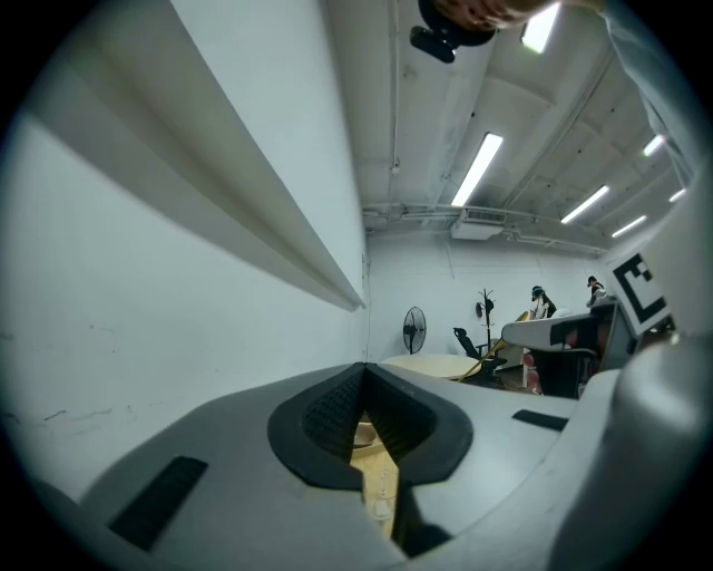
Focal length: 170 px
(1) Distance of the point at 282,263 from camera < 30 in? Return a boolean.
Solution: True
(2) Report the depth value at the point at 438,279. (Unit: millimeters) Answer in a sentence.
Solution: The z-distance from the camera to the point at 438,279 is 3139 mm.
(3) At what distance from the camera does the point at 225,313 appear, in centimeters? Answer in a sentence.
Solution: The camera sees the point at 225,313 at a depth of 35.1 cm.
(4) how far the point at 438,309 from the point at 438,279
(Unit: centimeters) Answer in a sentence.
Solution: Measured point to point, the point at 438,309 and the point at 438,279 are 59.7 cm apart.
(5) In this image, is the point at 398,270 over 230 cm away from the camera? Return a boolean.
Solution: True
